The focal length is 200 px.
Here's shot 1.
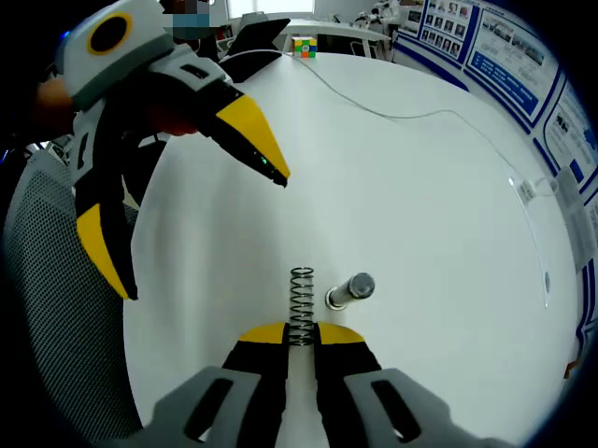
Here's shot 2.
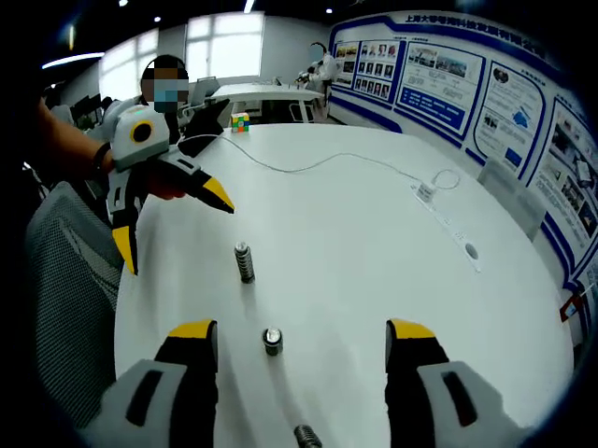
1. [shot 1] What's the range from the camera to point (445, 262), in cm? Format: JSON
{"value_cm": 13.8}
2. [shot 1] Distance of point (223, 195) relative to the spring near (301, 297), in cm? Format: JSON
{"value_cm": 10.9}
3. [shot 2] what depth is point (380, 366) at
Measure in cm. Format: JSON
{"value_cm": 15.5}
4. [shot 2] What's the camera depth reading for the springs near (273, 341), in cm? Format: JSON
{"value_cm": 12.2}
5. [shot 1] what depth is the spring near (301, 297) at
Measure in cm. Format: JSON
{"value_cm": 12.5}
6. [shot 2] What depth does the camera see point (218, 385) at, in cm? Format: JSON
{"value_cm": 12.8}
